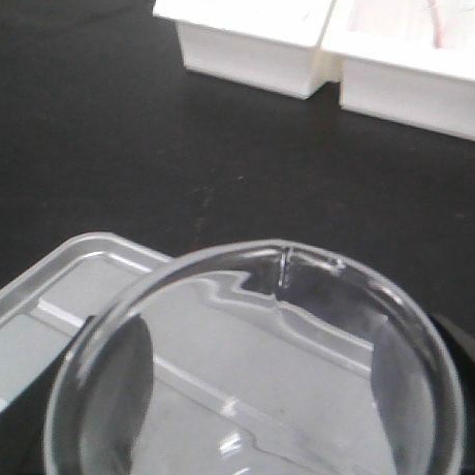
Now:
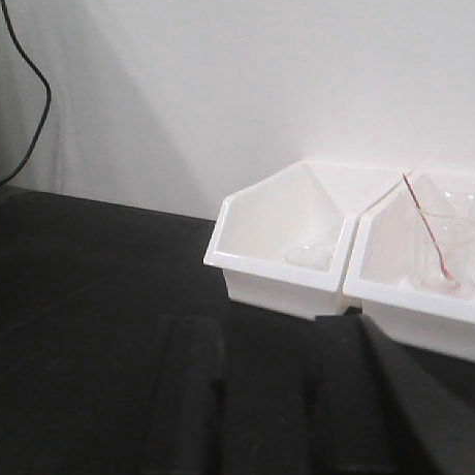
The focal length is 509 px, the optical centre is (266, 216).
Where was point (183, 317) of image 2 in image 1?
[127, 81]
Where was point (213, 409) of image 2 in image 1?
on the gripper
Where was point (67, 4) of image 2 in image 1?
out of view
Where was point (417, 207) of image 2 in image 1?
out of view
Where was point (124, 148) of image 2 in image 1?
out of view
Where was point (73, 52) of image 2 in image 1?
out of view
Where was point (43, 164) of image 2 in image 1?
out of view
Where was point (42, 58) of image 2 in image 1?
out of view
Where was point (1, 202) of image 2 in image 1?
out of view
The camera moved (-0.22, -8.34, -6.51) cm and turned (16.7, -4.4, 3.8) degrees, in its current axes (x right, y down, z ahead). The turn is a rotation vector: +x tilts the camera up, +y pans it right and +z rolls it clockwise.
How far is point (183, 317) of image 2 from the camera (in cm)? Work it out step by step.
Same point in image 1: (127, 81)
Lens distortion: small
Corrected for the turn = (127, 81) rotated by (-16.7, 4.4, -3.8) degrees = (169, 241)
Disparity in y = 241 − 317 = -76 px
Pixels from centre = 241 − 216 = 25 px
Depth = (focal length × move down − pixels from centre × move ahead) / disparity = (509 × (-8.34) − 25 × (-6.51)) / (-76) = (-4245.06 − (-162.75)) / (-76) = -4082.31 / (-76) = 53.7 cm
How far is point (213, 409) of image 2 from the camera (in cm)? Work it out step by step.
Same point in image 1: it moves with the camera, so can't triangulate
Depth by eye ≈ 8.5 cm
